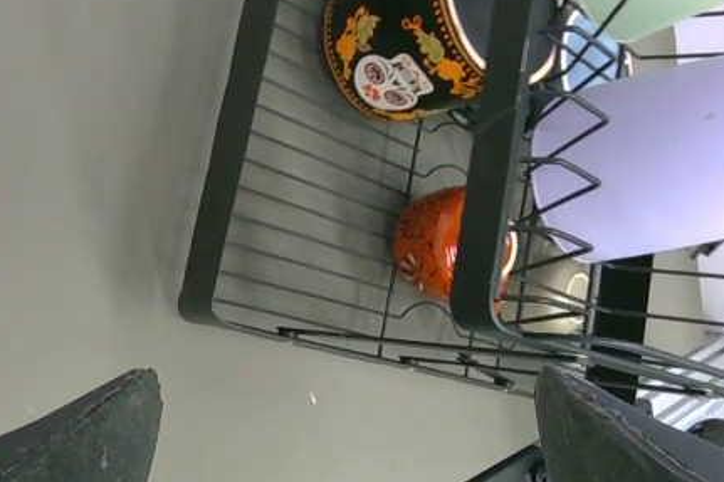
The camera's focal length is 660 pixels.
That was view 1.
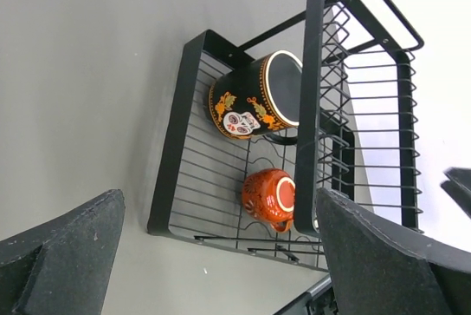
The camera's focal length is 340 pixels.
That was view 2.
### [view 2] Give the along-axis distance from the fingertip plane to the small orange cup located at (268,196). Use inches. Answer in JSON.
{"answer_in": 7.2}

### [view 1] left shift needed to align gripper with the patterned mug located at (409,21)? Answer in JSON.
{"answer": false}

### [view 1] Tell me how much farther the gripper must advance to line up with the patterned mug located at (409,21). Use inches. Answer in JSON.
{"answer_in": 10.6}

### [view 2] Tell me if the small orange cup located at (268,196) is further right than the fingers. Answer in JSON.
{"answer": true}

